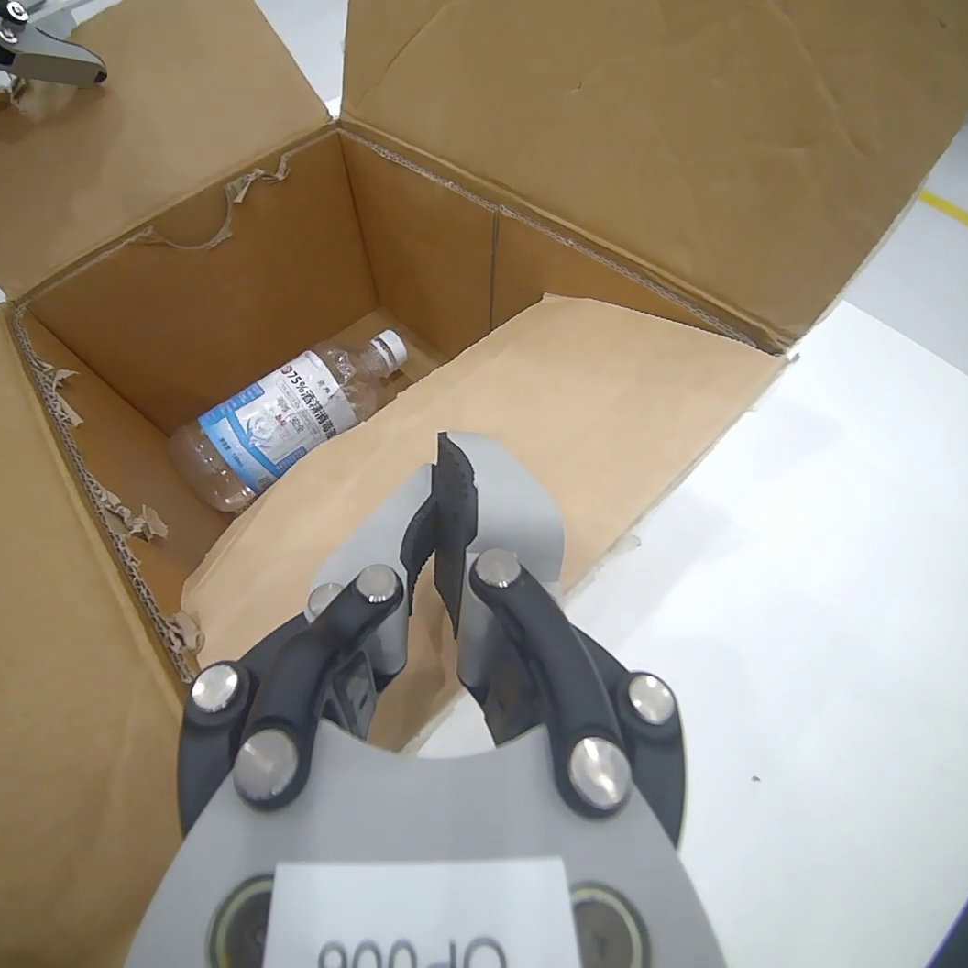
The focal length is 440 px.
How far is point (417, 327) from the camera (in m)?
0.38
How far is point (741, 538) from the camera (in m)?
0.29
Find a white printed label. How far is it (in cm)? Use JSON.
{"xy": [290, 412], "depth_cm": 28.7}
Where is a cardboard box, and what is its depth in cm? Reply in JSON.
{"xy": [698, 166], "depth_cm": 15.6}
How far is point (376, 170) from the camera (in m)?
0.28
